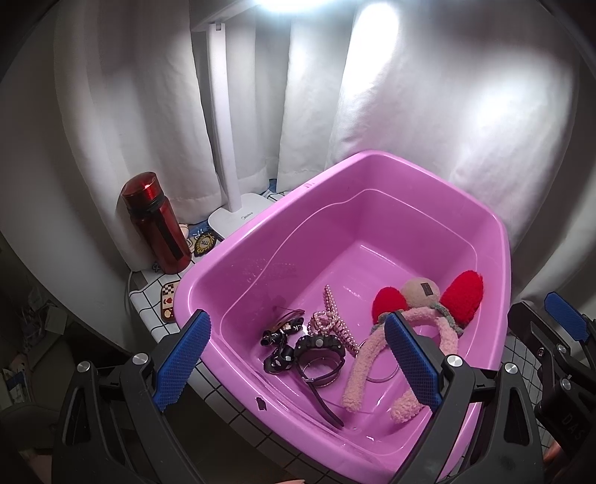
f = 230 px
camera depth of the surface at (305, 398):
26 cm.
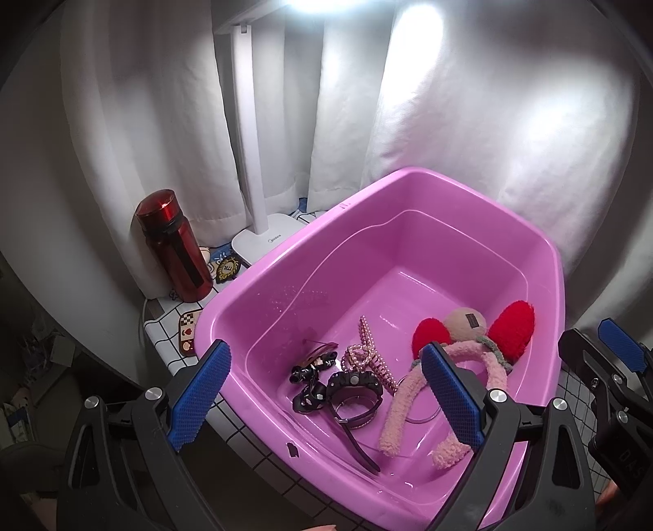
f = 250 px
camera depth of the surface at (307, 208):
52 cm.
